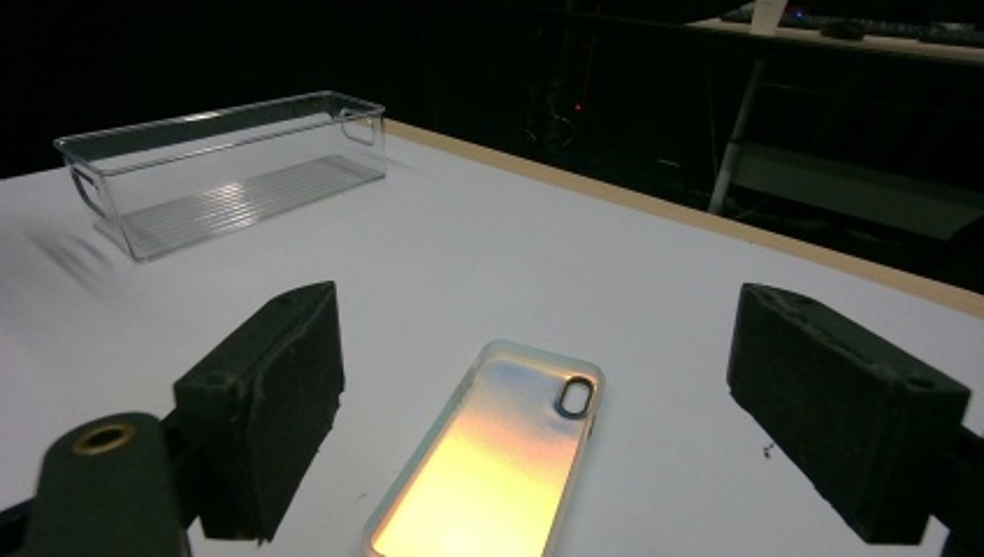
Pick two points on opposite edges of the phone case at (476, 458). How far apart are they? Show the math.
Physical size ≈ 7.5 cm
Endpoints: (424, 442), (572, 489)
Size in pixels = √((572 - 424)² + (489 - 442)²) = 155 px
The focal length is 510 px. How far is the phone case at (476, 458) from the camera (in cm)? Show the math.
Depth = focal length × physical size / size in pixels = 510 × 7.5 / 155 = 24.7 cm
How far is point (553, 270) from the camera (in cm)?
39.5
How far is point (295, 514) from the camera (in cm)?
21.6
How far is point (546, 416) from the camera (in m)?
0.270
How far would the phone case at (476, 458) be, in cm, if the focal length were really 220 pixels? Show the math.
Depth = focal length × physical size / size in pixels = 220 × 7.5 / 155 = 10.6 cm
